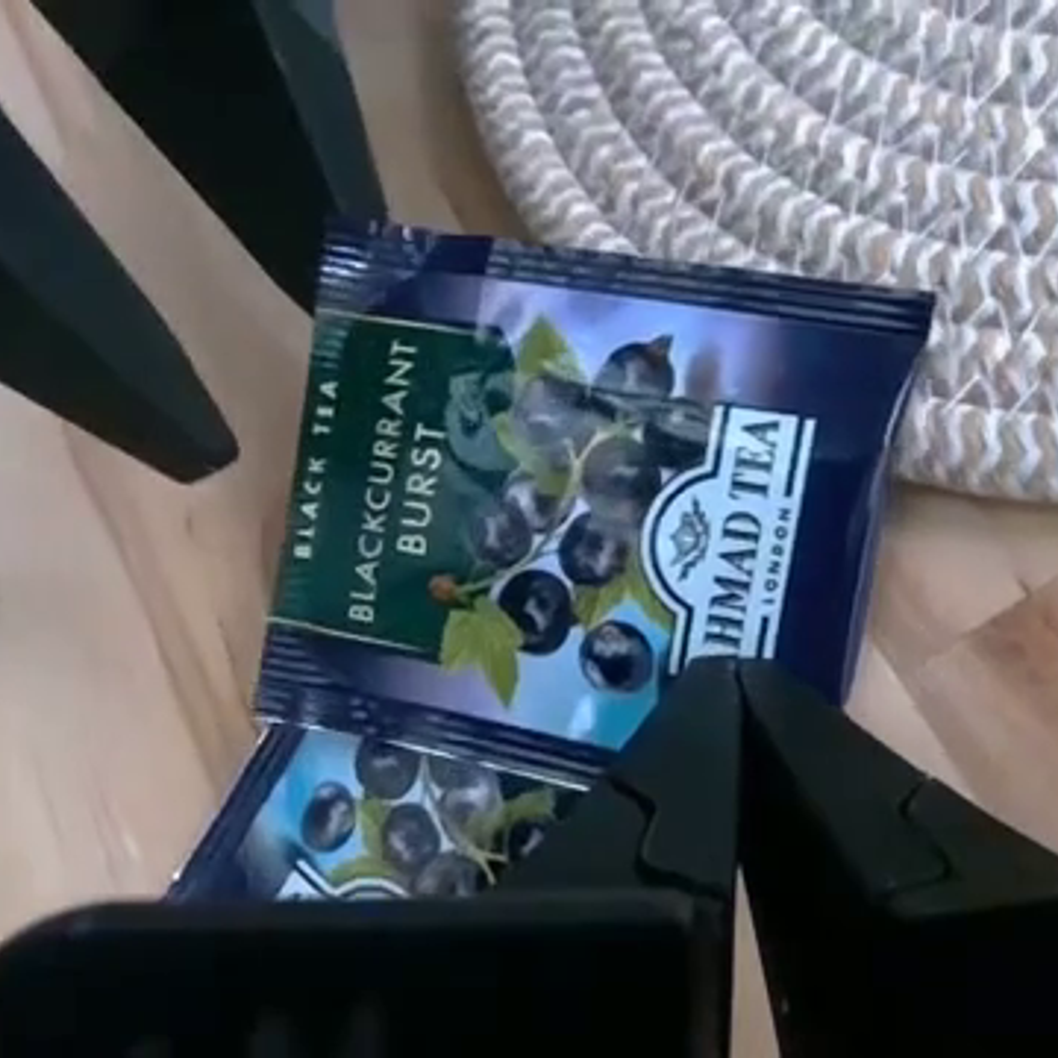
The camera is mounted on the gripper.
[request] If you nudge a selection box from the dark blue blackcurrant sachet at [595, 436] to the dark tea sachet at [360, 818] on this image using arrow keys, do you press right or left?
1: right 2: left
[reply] 2
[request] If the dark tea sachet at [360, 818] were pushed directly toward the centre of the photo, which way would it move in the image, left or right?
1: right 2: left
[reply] 1
